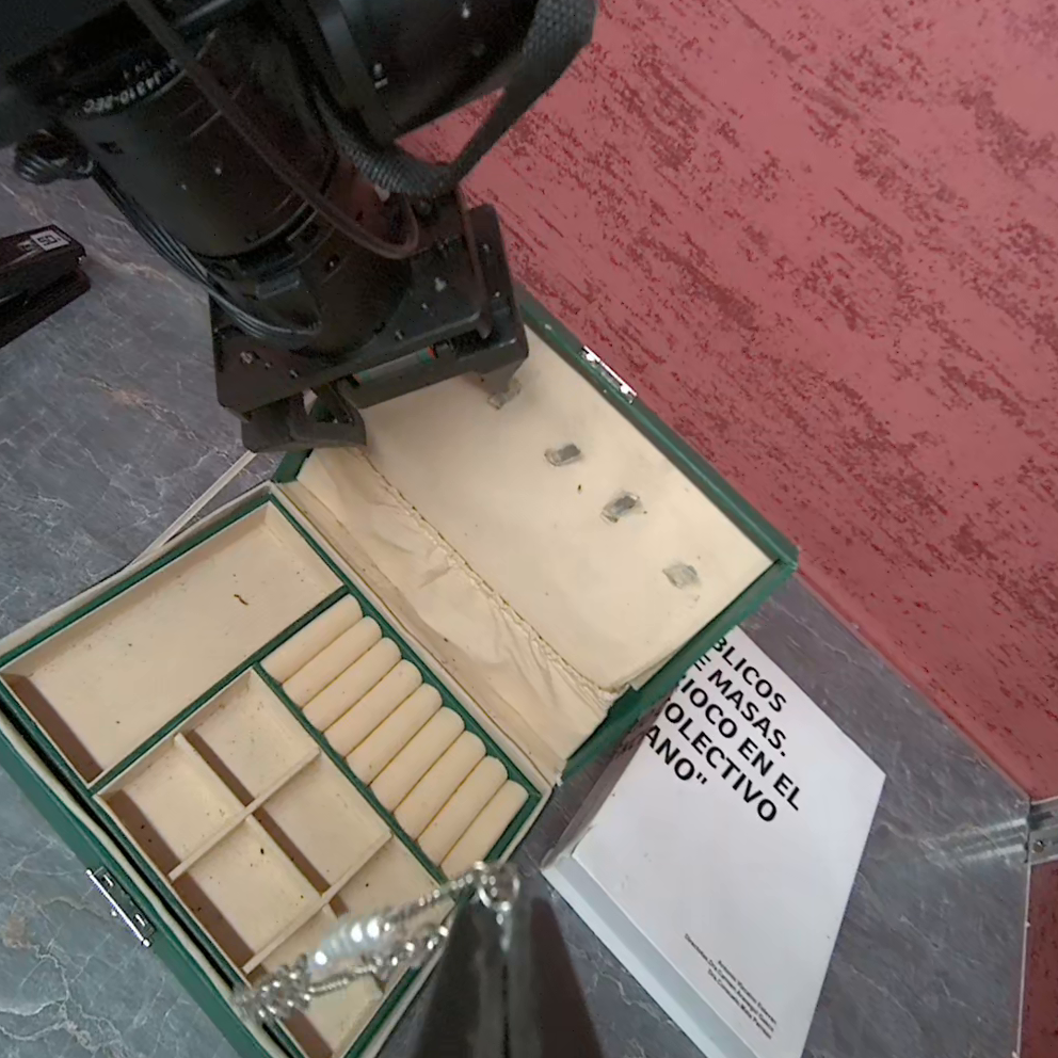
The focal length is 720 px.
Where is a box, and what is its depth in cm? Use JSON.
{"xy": [299, 718], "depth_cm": 34.8}
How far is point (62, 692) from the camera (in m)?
0.326
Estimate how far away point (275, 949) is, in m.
0.308
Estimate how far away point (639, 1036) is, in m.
0.398
